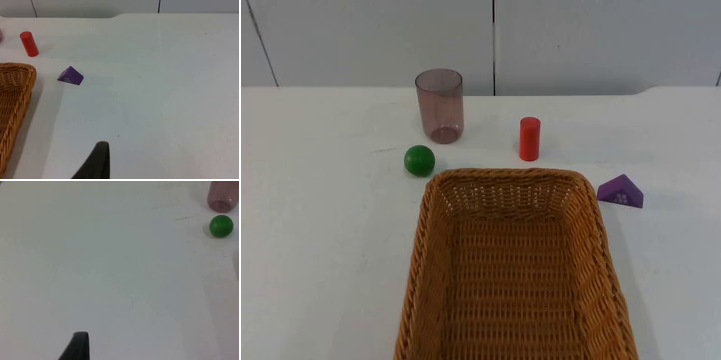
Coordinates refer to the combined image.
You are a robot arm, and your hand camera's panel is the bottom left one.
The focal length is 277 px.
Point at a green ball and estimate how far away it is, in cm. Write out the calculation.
Location: (221, 226)
Edge pixels: (221, 215), (221, 238)
Span in pixels = 238 − 215 = 23 px
Real span ≈ 4.7 cm
Depth = focal length × real span ÷ span in pixels = 277 × 4.7 ÷ 23 = 56.6 cm
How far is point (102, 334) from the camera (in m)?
0.445
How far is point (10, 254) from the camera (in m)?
0.587
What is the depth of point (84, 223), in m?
0.645
